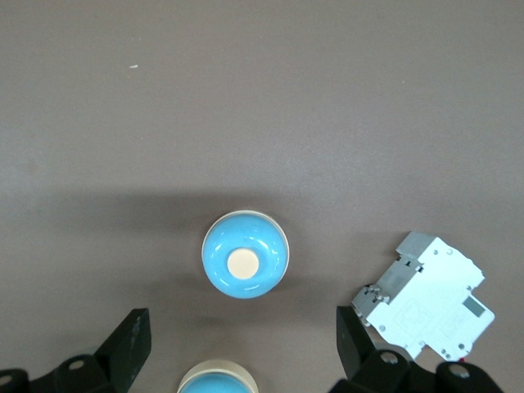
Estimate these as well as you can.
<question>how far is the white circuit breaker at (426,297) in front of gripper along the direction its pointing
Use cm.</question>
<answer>4.0 centimetres</answer>
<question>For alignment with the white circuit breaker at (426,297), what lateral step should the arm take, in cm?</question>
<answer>11.8 centimetres right</answer>
